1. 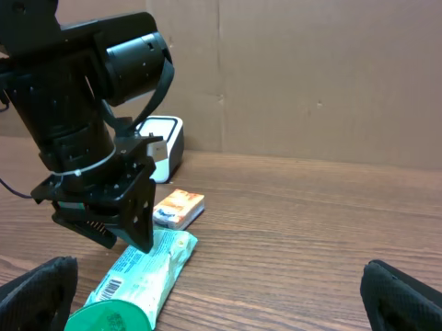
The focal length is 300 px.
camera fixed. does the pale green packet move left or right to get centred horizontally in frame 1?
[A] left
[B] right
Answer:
[B] right
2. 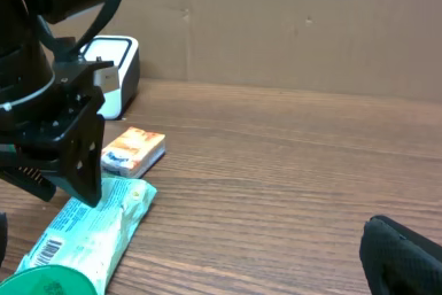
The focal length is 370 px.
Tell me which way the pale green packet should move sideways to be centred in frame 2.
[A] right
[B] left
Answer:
[A] right
